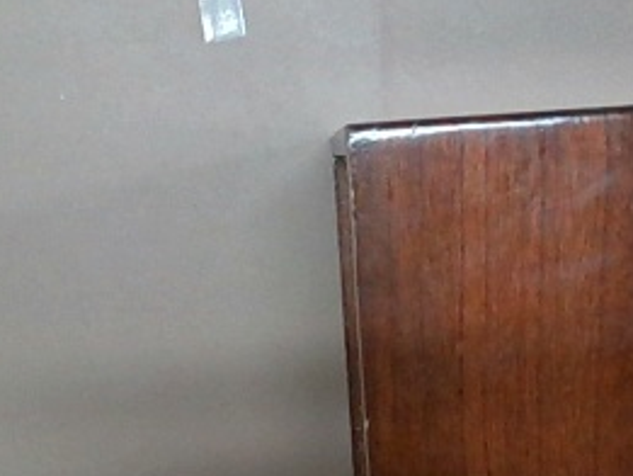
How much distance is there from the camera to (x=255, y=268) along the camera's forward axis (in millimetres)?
556

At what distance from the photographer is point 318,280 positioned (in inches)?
21.95

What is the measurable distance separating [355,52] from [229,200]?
0.370ft

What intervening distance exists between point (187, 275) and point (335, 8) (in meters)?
0.18

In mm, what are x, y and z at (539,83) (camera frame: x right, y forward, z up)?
(130, 552, 90)

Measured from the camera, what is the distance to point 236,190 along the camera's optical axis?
1.811ft

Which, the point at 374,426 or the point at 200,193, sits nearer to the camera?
the point at 374,426

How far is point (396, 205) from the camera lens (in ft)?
1.14

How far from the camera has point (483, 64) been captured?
1.805 ft

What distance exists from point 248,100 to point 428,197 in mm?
226

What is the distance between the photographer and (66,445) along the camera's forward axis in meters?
0.56

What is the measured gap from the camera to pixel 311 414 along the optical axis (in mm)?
564

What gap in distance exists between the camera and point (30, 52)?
0.54m

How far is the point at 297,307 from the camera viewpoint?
559mm

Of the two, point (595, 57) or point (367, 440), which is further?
point (595, 57)

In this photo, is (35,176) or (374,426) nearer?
(374,426)

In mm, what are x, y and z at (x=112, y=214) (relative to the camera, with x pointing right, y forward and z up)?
(-120, 551, 13)

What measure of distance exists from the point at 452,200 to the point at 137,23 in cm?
27.1

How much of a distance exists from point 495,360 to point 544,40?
0.26m

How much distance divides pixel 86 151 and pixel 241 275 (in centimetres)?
11.6

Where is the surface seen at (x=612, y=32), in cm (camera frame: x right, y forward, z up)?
(17.2, 55.0, 11.9)
